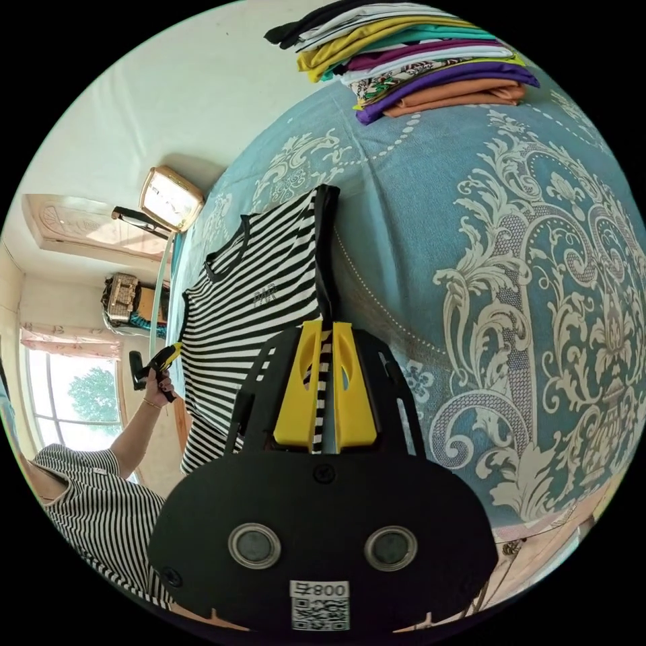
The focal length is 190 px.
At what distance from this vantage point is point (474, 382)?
0.14 m

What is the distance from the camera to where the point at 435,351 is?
165 mm

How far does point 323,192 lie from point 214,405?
534 millimetres

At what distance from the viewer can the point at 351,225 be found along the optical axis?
236mm

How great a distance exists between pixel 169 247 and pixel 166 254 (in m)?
0.06

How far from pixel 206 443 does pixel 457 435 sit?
2.019 feet

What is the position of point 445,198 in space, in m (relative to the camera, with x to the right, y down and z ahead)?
(0.139, -0.150, 0.162)

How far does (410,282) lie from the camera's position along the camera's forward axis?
0.608 ft

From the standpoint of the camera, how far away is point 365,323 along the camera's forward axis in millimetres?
212

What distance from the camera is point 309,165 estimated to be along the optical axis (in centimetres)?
31.6

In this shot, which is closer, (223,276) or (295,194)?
(295,194)

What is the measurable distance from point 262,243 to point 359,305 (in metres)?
0.26

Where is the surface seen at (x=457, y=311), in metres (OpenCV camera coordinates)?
(0.127, -0.016, 0.154)

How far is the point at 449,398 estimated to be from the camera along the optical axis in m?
0.15

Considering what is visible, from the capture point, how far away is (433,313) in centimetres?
16.9

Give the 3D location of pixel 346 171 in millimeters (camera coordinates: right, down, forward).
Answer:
(36, -263, 253)

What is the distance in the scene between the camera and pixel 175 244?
101.1 centimetres

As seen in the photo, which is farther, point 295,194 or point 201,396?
point 201,396

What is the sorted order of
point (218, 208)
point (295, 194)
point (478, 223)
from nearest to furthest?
point (478, 223)
point (295, 194)
point (218, 208)

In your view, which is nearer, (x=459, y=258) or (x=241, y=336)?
(x=459, y=258)

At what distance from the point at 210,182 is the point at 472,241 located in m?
1.26

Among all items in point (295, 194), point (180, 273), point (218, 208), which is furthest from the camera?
point (180, 273)

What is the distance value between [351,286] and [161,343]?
377.3 centimetres
